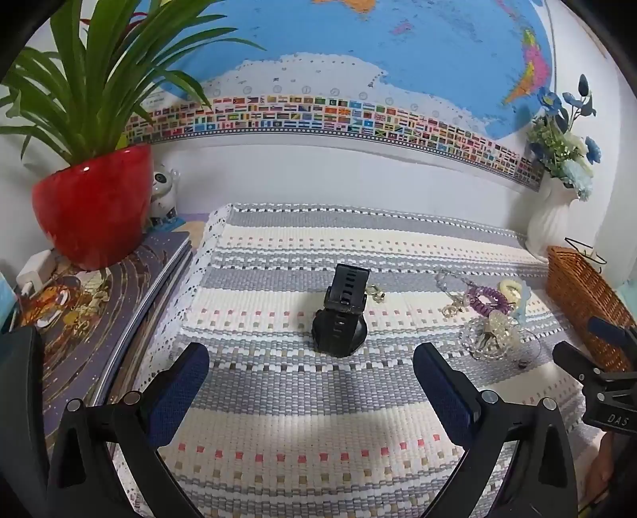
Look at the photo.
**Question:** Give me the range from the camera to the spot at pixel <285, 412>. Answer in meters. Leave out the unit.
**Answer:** 0.143

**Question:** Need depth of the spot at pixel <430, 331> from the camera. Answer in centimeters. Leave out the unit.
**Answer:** 20.6

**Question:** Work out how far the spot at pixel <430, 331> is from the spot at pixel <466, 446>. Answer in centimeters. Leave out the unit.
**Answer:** 16.7

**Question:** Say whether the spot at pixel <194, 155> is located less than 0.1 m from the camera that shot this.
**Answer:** no

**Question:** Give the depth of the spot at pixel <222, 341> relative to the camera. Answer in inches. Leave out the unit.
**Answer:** 7.3

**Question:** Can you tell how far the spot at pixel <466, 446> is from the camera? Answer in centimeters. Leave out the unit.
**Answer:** 5.1

